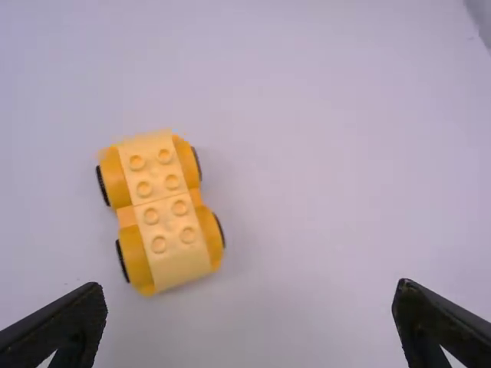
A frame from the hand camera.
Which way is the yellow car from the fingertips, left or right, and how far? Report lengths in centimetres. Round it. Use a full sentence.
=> For the fingers to line up with the yellow car, the hand should shift 4 centimeters left.
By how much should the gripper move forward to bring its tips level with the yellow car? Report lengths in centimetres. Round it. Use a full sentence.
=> Along the tool axis, the yellow car sits beyond the tool tip by 7 centimeters.
